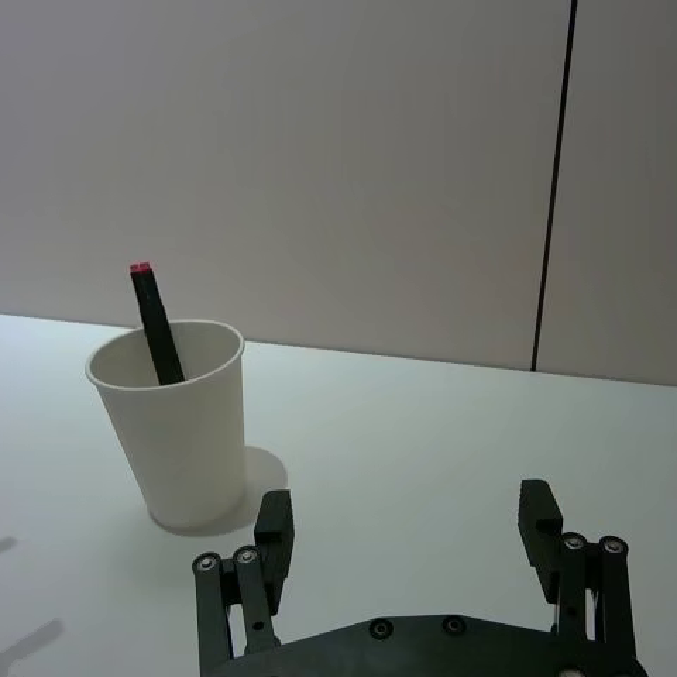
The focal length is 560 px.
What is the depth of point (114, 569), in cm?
33.2
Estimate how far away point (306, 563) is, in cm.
33.3
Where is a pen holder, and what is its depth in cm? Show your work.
Pixel: (182, 423)
Edge pixels: (123, 449), (241, 395)
Apparent size = √((241 − 123)² + (449 − 395)²) = 130 px
Real size ≈ 7.4 cm
Depth = focal length × real size / apparent size = 560 × 7.4 / 130 = 31.9 cm
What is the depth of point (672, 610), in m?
0.30
